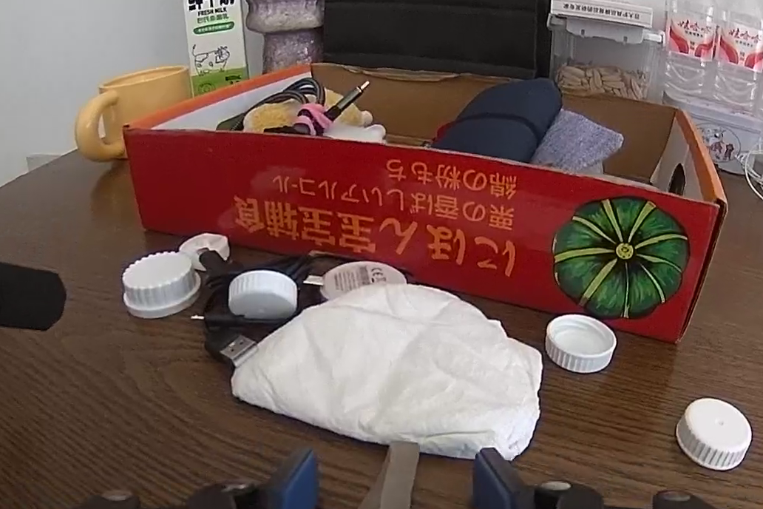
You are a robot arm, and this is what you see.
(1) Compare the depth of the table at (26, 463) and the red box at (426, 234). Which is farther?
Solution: red box
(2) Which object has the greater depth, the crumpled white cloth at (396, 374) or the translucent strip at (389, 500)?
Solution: crumpled white cloth
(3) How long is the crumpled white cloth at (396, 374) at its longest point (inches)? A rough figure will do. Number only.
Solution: 4
